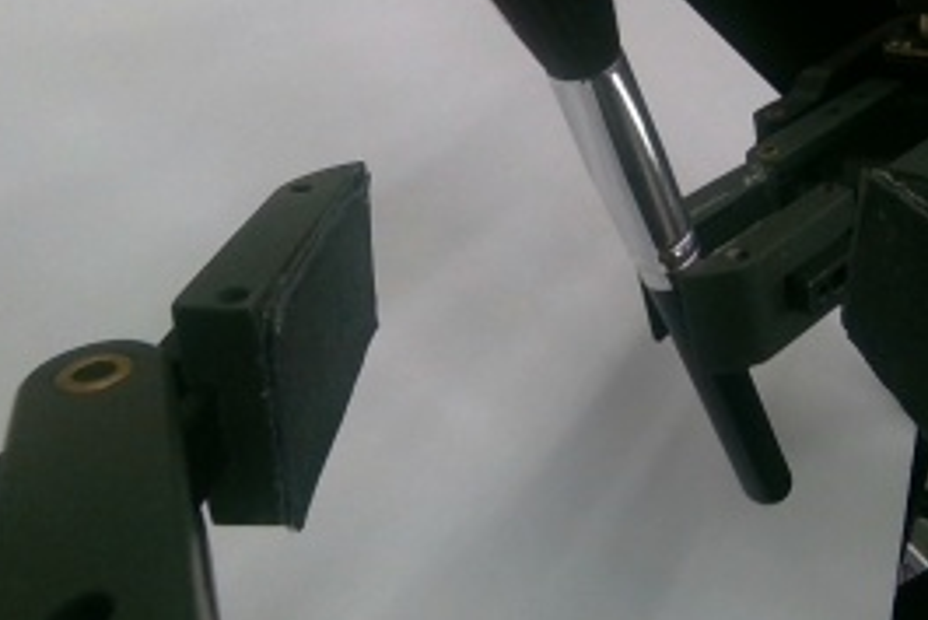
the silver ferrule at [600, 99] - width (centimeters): 1.3
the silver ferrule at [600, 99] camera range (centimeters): 12.3
